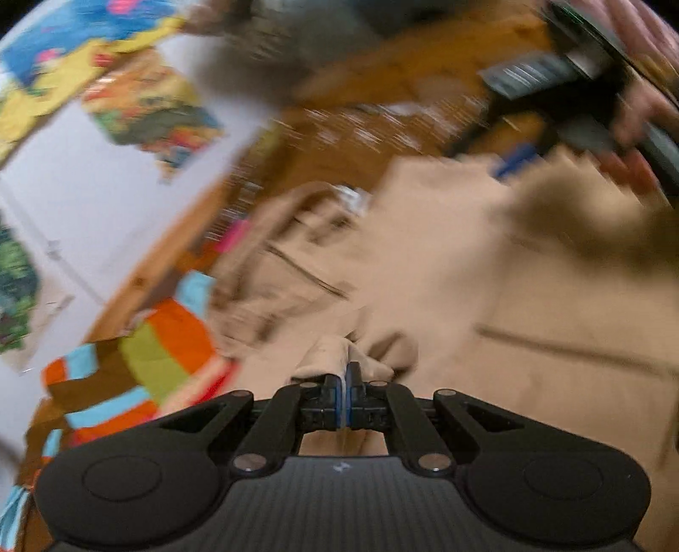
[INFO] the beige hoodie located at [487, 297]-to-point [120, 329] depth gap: 26.4 centimeters
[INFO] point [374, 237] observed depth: 45.6 centimeters
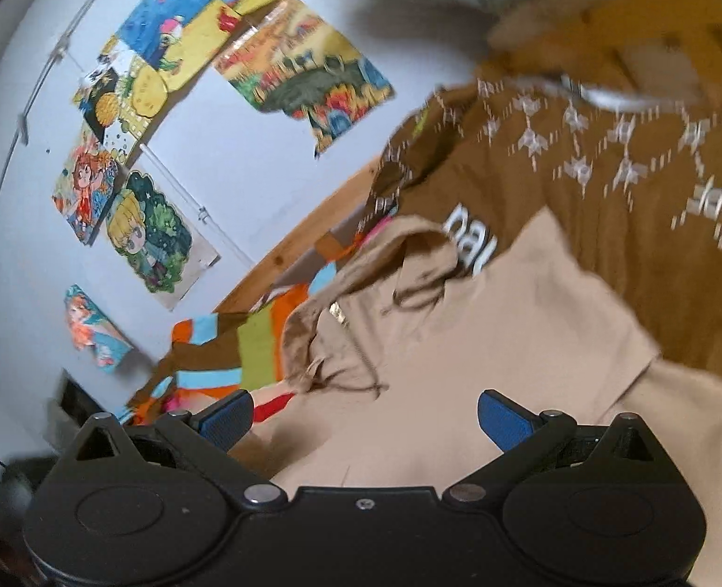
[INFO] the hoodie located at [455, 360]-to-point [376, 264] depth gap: 14.7 centimeters
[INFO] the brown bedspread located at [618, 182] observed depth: 23.2 centimeters
